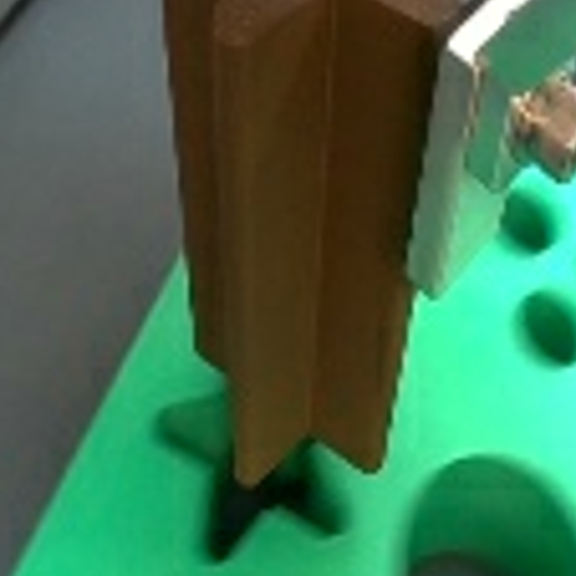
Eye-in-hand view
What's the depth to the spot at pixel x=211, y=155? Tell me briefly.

I'd estimate 14.7 centimetres.

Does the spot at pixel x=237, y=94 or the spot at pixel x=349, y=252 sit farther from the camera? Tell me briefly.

Probably the spot at pixel x=349, y=252.

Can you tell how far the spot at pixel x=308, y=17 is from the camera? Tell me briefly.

It's about 11.5 centimetres away.

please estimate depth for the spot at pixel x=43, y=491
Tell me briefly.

Close to 26.0 centimetres.

